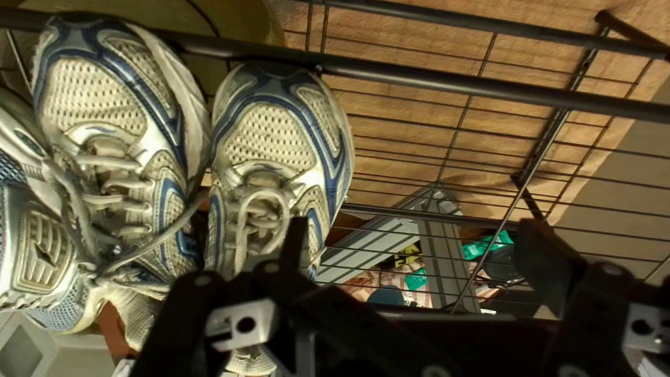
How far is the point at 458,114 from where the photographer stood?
0.631 meters

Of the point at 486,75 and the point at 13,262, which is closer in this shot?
the point at 13,262

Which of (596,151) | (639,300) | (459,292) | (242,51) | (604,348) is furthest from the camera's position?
(596,151)

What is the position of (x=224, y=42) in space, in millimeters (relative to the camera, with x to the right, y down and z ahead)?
(-73, -95, 246)

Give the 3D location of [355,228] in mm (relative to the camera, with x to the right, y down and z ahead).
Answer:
(37, 80, 809)

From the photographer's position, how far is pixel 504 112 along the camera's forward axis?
2.062ft

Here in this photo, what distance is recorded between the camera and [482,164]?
69.5cm

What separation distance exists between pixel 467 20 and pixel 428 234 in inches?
12.92

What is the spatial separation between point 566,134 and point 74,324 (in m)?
0.744

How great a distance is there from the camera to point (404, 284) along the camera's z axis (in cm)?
87.5

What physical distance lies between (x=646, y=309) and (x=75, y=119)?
0.284 meters

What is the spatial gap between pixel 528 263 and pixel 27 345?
286.8 cm

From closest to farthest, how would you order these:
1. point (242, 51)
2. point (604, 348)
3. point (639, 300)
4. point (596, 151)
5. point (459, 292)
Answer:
1. point (604, 348)
2. point (639, 300)
3. point (242, 51)
4. point (459, 292)
5. point (596, 151)

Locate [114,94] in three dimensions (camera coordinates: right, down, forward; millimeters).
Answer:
(-130, -55, 223)

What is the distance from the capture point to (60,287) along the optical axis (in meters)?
0.326

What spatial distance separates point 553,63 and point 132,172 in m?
0.594

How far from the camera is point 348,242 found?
2.638 feet

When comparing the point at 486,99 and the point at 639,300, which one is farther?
the point at 486,99

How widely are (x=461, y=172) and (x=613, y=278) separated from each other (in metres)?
0.619

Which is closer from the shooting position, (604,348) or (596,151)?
(604,348)

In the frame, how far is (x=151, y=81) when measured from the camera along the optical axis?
22.9cm

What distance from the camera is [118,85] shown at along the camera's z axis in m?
0.221

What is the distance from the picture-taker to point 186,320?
0.091 metres
